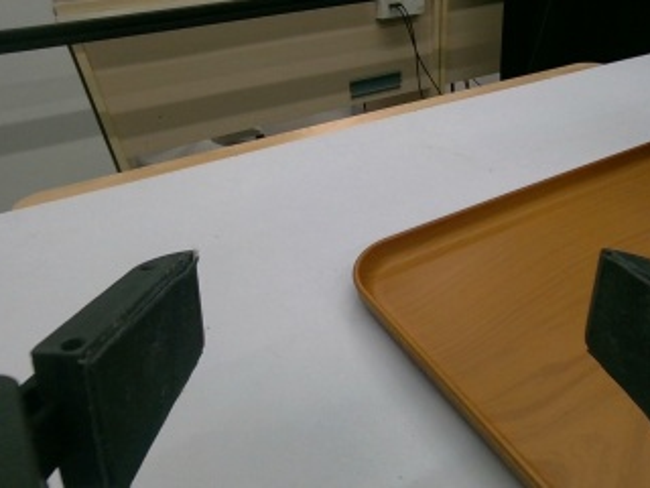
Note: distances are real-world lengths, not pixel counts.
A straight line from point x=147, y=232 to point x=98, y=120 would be 1.120 meters long.
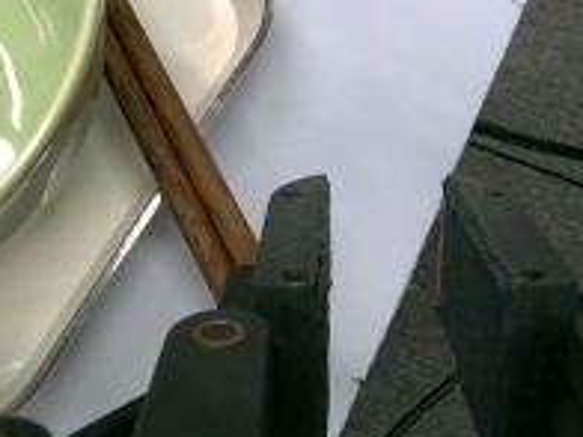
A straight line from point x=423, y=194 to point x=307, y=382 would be 0.107 meters long.
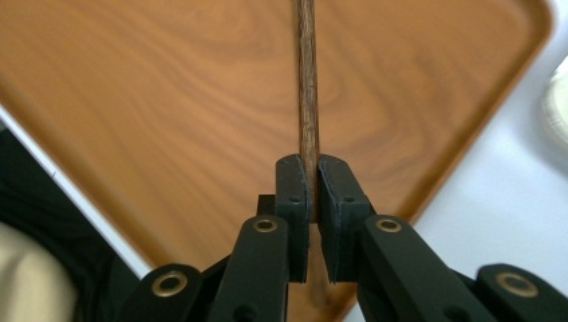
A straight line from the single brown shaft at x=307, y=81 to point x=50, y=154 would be 0.166 meters long.
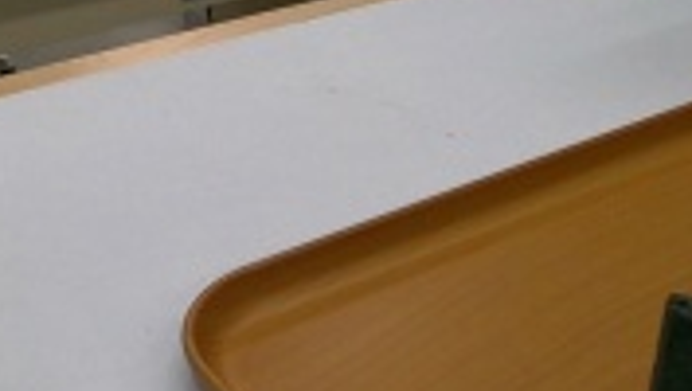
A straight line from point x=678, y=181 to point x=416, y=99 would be 0.119 meters long.
